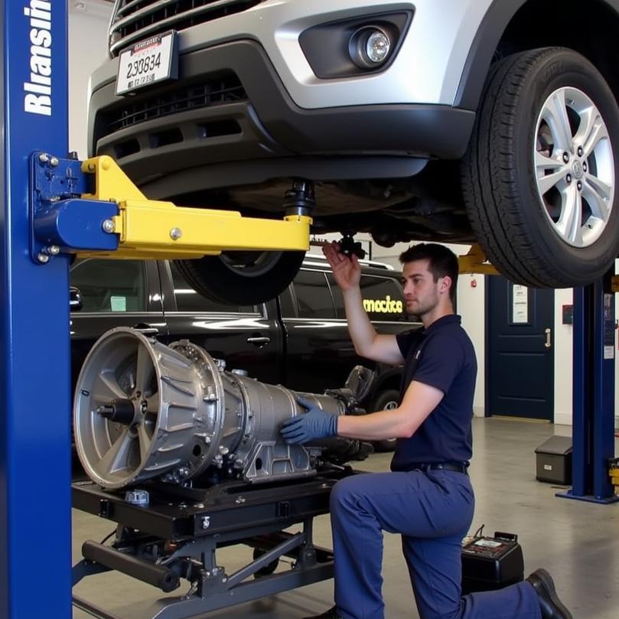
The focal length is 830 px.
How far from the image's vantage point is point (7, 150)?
192cm

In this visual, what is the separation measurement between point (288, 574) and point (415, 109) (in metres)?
1.49

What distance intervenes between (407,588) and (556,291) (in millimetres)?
6710

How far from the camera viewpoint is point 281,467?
269 cm

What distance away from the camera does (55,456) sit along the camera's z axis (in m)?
1.98

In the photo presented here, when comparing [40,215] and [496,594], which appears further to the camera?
[496,594]

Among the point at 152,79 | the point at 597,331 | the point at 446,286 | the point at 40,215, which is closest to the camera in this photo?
the point at 40,215

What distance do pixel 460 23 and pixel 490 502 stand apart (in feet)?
11.1

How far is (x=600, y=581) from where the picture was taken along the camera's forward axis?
3.31m

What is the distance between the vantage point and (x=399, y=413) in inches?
101

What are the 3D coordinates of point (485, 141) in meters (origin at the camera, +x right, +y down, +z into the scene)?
(0.46, -0.43, 2.18)

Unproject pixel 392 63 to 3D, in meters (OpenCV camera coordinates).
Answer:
(0.20, -0.59, 2.02)

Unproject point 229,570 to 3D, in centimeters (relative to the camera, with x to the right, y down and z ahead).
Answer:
(-33, 108, 343)

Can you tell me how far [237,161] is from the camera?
230 centimetres

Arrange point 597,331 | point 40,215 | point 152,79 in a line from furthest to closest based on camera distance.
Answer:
point 597,331 → point 152,79 → point 40,215

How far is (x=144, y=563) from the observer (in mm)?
2417

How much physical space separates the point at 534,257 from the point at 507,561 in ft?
4.07

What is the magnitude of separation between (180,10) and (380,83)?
0.70m

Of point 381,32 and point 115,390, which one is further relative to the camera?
point 115,390

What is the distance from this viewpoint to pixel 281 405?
2658 millimetres

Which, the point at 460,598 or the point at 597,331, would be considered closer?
the point at 460,598

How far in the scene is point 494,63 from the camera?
2.30 m

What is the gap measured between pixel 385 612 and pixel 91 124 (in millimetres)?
1933
